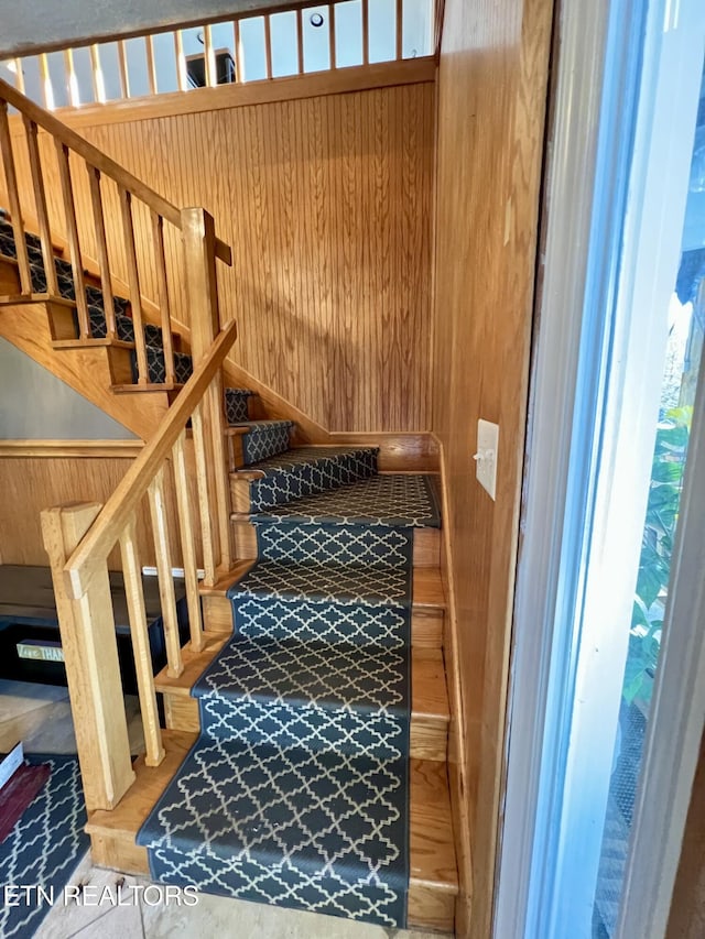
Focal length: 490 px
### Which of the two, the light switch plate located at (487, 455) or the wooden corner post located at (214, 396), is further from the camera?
the wooden corner post

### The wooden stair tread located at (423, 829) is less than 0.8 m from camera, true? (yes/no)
no

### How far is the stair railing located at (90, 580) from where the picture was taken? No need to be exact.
roughly 1.1 m

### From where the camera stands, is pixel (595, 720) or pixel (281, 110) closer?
pixel (595, 720)

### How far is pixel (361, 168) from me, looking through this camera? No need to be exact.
roughly 2.4 m

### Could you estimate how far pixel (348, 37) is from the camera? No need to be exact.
roughly 2.4 m

